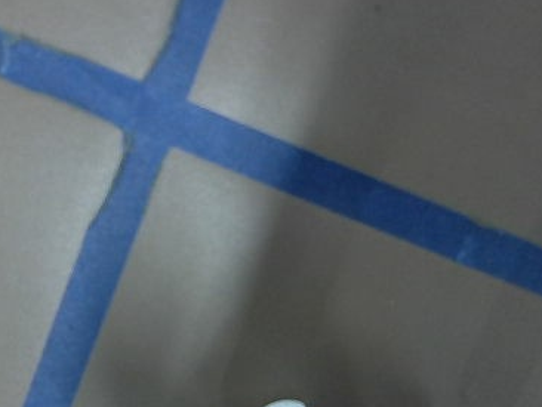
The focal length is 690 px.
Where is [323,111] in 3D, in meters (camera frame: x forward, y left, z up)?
(0.142, -0.011, 0.019)

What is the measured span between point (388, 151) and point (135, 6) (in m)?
0.059

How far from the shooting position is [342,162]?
14.4 cm

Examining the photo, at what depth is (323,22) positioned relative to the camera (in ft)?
0.456

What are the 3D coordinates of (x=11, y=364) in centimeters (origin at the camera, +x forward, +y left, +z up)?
(15.2, 5.8, -3.6)

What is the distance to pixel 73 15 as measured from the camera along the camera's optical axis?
139 millimetres

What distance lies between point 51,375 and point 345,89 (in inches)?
3.53

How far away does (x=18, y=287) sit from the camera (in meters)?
0.149

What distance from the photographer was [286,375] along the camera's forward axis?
0.498 ft

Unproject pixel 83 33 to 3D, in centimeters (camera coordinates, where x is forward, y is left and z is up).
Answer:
(14.0, 3.7, 3.4)

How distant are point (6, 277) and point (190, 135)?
1.99 inches

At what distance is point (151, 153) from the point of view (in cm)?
14.4

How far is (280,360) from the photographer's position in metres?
0.151

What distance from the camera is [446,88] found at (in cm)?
14.1

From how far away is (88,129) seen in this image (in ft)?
0.469

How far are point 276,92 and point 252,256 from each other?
0.035 m

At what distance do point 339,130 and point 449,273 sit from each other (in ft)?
0.128
